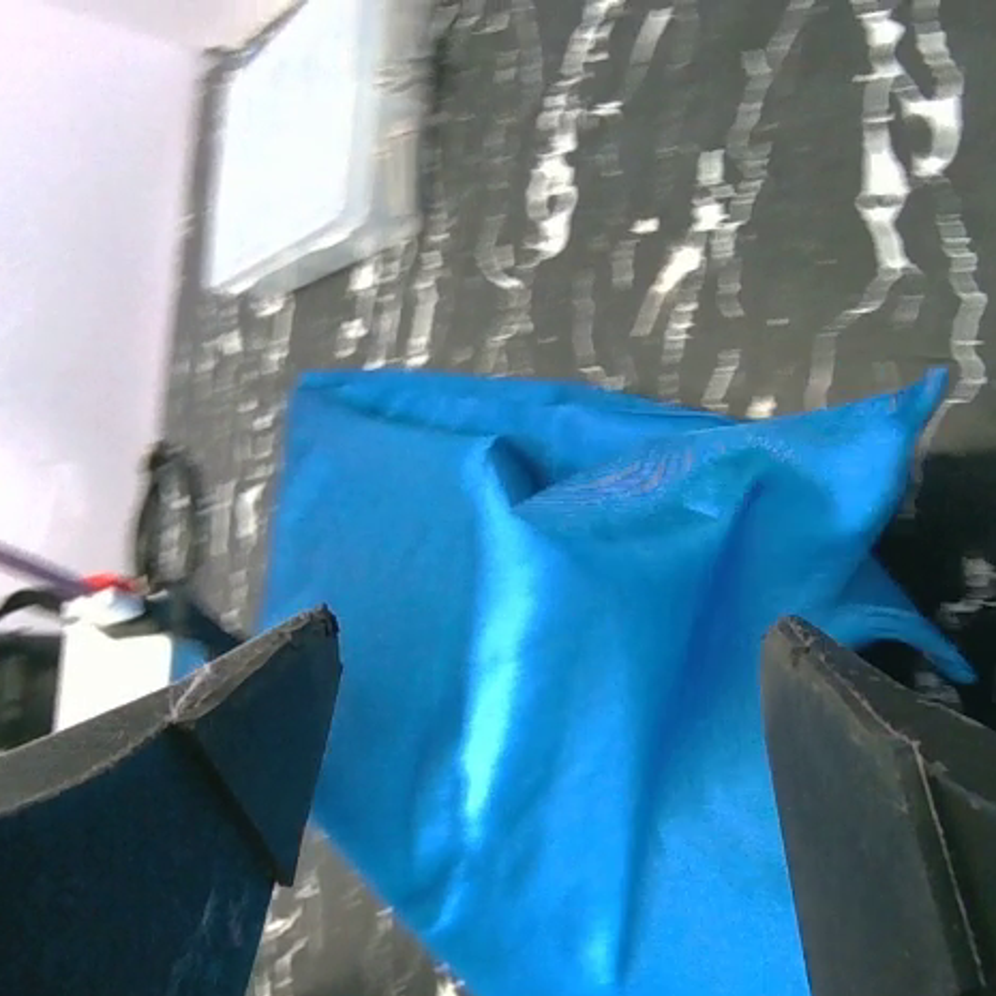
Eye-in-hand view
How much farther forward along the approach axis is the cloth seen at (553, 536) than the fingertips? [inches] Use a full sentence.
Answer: Measured along the approach axis, the fingertips are short of the cloth by 5.2 inches.
